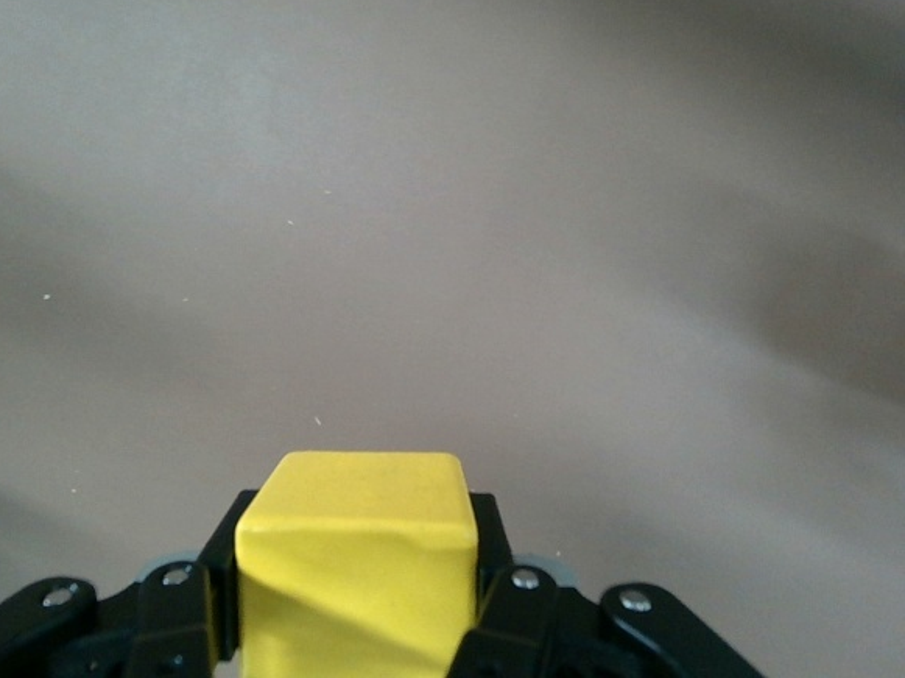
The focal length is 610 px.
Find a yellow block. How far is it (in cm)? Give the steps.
Location: (355, 541)
Edges: (239, 565), (475, 565)
Size in the image = 475 - 239 = 236 px
Real size ≈ 4.9 cm
Depth = focal length * real size / size in the image = 610 * 4.9 / 236 = 12.7 cm
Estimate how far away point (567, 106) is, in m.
0.42
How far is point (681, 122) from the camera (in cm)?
41.4
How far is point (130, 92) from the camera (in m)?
0.43
